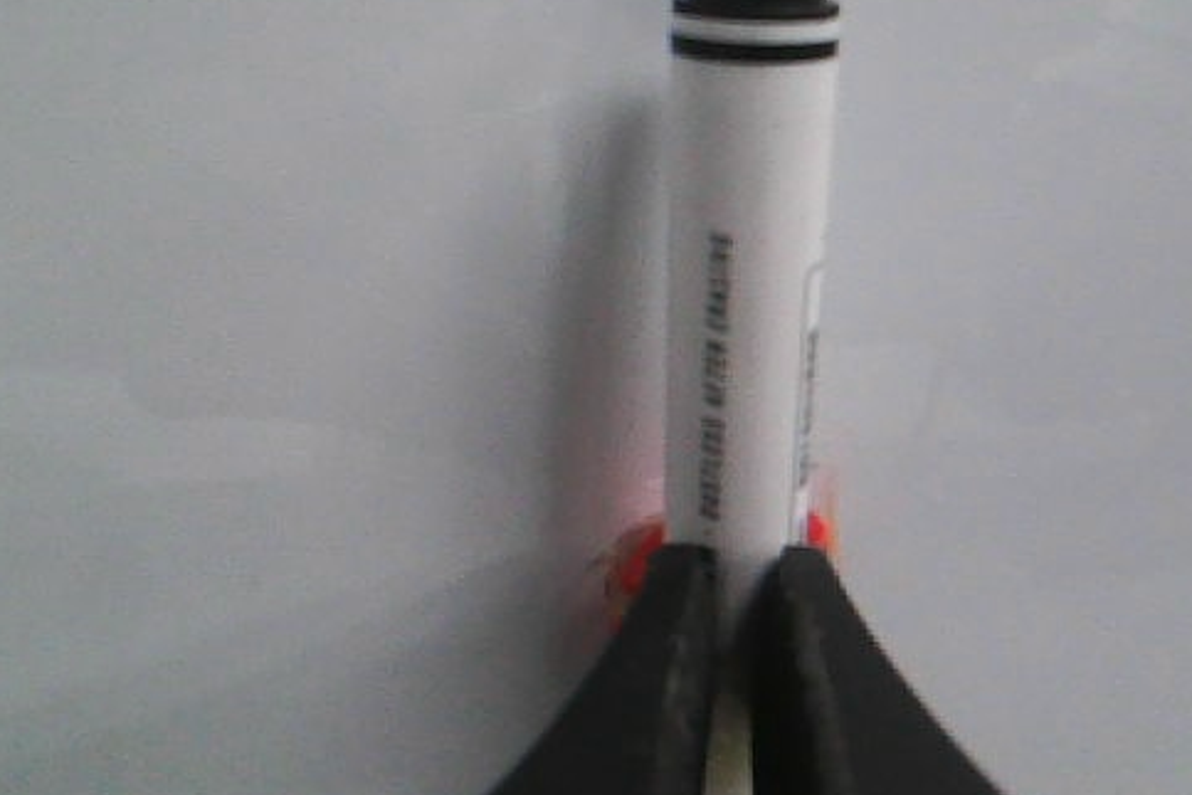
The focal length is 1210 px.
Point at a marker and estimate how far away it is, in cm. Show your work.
Location: (753, 35)
Endpoints: (670, 278), (820, 284)
Span in pixels = √((820 - 670)² + (284 - 278)²) = 150 px
Real span ≈ 1.3 cm
Distance = focal length · real span / span in pixels = 1210 · 1.3 / 150 = 10.5 cm
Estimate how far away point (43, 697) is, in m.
0.122
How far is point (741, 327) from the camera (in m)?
0.105
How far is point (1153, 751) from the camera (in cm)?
22.2
